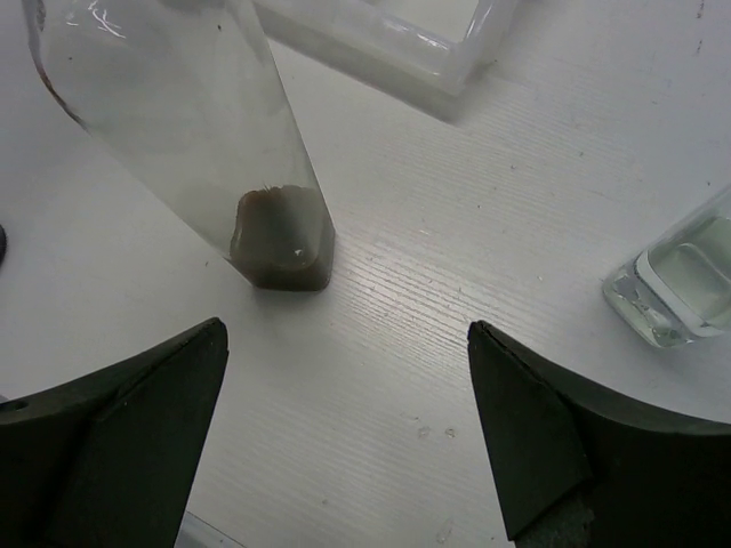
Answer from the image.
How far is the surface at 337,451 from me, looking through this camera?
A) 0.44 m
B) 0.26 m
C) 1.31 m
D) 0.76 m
B) 0.26 m
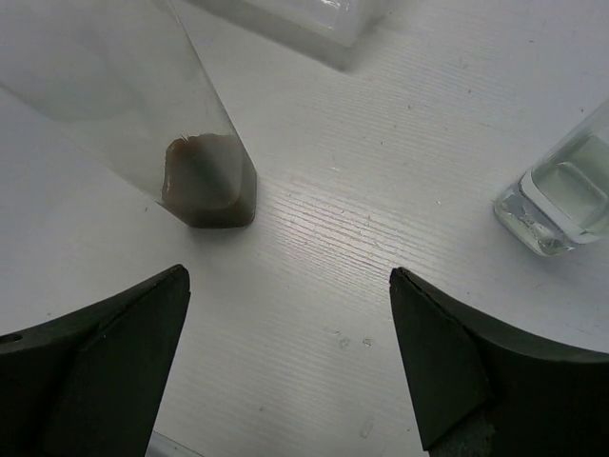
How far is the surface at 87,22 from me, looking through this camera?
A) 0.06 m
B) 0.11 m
B) 0.11 m
